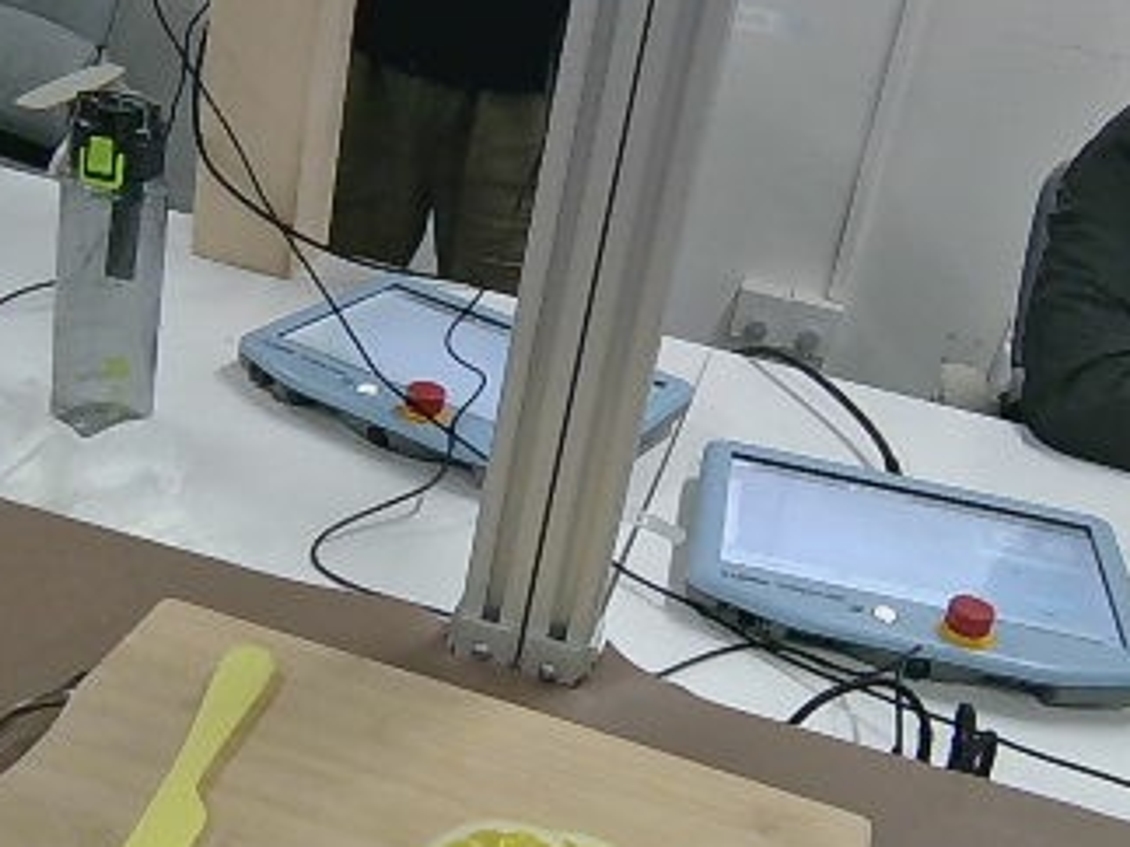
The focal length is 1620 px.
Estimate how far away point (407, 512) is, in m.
1.08
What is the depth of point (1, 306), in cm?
127.4
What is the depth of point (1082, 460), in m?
1.34
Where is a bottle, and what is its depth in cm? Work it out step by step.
Position in the image: (113, 155)
Opposite edges: (105, 425), (115, 89)
Span in the image = √((115 - 105)² + (425 - 89)²) = 336 px
Real span ≈ 22.5 cm
Distance = focal length × real span / span in the image = 1620 × 22.5 / 336 = 108.5 cm
